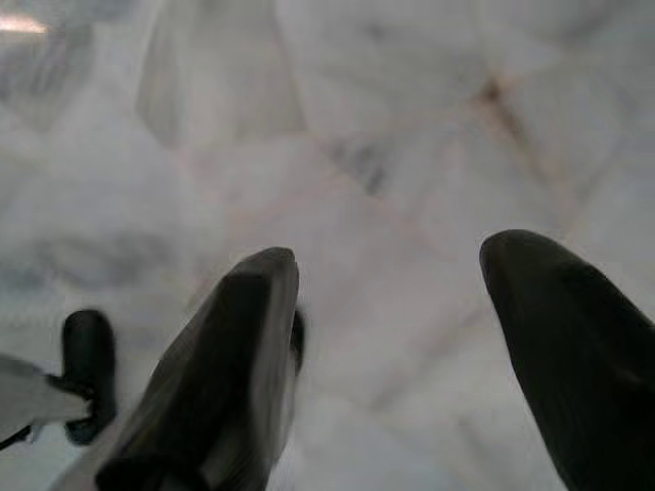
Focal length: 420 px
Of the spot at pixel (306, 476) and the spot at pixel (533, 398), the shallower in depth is the spot at pixel (533, 398).
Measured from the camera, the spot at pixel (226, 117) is 666 millimeters away.
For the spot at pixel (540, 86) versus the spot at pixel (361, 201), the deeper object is the spot at pixel (540, 86).
